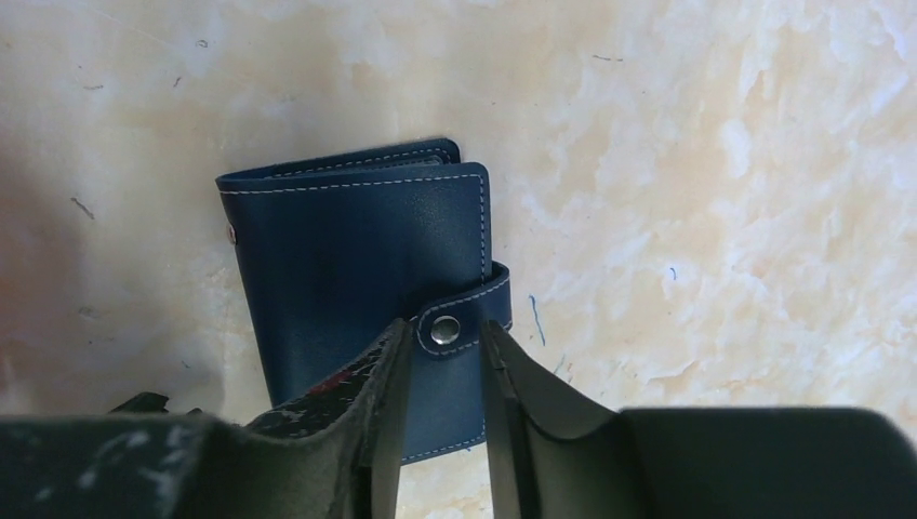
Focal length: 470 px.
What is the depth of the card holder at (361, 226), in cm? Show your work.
Real span ≈ 8.3 cm
Edge pixels: (255, 331), (508, 277)
Span in pixels = √((508 − 255)² + (331 − 277)²) = 259 px
Distance from the camera = focal length × real span / span in pixels = 470 × 8.3 / 259 = 15.1 cm
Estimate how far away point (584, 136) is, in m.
0.17
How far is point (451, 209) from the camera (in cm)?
14.5
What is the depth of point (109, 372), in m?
0.14
